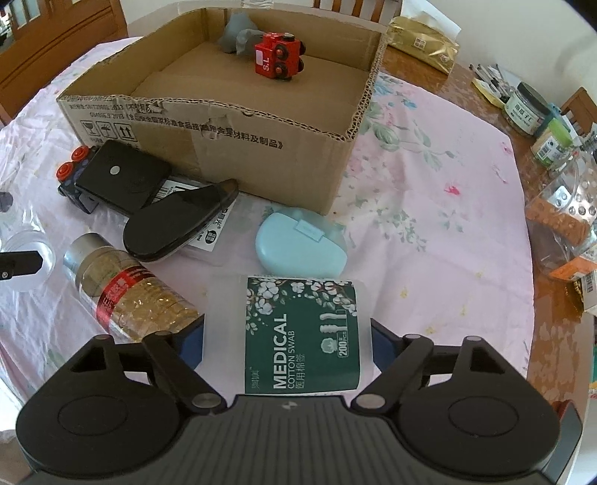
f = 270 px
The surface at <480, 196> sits 229 millimetres from the camera.
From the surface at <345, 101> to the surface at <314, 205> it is 143 millimetres.
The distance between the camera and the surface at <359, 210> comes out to 206 millimetres.
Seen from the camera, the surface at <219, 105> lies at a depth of 131 millimetres.
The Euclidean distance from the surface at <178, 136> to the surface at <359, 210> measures 141 millimetres.
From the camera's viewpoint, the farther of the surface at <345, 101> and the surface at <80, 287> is the surface at <345, 101>.
